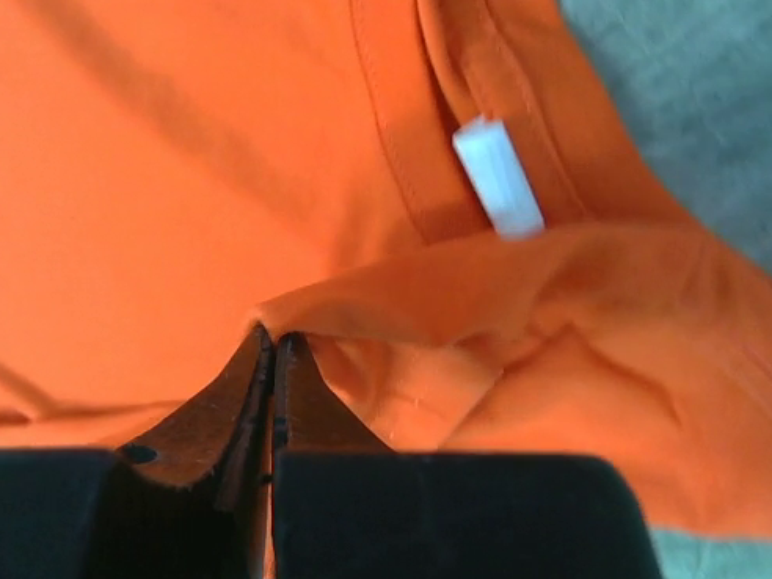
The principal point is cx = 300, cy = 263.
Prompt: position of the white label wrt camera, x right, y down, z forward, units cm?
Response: [4.3, -2.7, 14.4]

